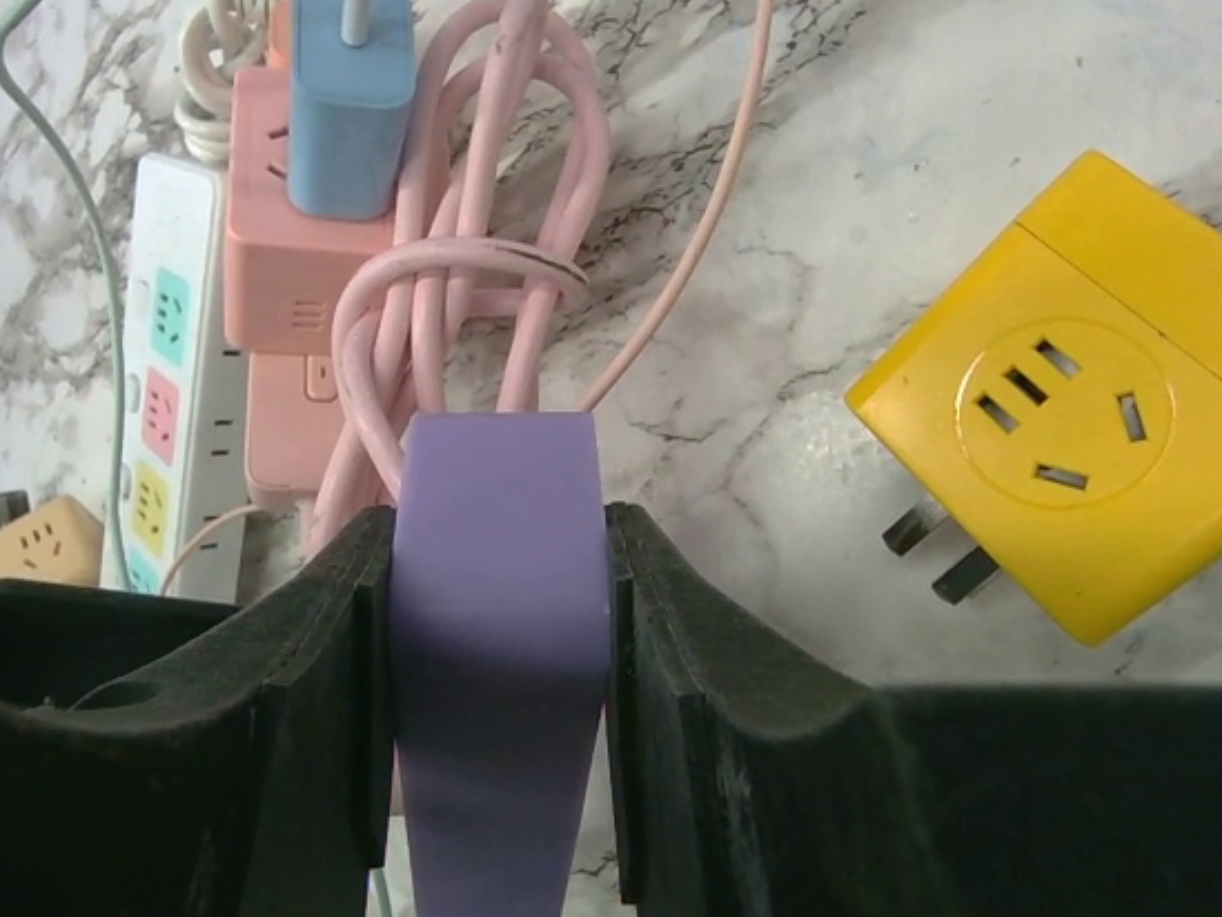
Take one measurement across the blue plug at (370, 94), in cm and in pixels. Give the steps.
Actual size ≈ 2.7 cm
Edge pixels: (293, 91), (413, 96)
Size in pixels = √((413 − 293)² + (96 − 91)²) = 120 px
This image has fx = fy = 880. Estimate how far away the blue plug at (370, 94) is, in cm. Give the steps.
Distance = focal length × actual size ÷ size in pixels = 880 × 2.7 ÷ 120 = 19.8 cm
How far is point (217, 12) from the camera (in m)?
0.302
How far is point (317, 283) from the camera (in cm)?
23.5
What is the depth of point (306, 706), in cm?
7.9
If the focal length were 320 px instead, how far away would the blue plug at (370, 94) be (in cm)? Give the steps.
Distance = focal length × actual size ÷ size in pixels = 320 × 2.7 ÷ 120 = 7.2 cm
